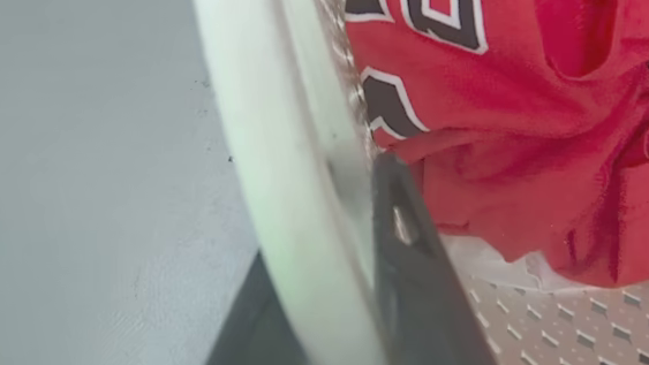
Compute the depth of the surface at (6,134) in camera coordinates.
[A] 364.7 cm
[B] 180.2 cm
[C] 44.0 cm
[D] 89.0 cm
C
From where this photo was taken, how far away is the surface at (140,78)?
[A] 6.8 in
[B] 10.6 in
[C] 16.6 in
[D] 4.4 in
C
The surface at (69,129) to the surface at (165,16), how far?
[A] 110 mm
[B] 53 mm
A
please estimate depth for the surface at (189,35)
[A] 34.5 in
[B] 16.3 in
B
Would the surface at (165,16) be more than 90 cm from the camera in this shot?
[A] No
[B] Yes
A
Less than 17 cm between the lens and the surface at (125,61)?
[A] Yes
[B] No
B
